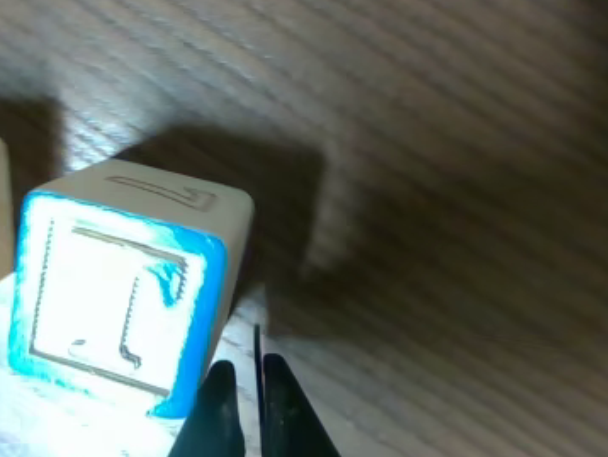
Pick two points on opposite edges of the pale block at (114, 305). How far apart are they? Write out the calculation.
Real size ≈ 3.9 cm
Opposite edges: (92, 395), (149, 168)
Apparent size = sqrt((149 - 92)^2 + (395 - 168)^2) = 234 px
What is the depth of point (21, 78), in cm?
10.5
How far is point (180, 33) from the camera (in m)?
0.098
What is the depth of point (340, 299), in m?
0.104
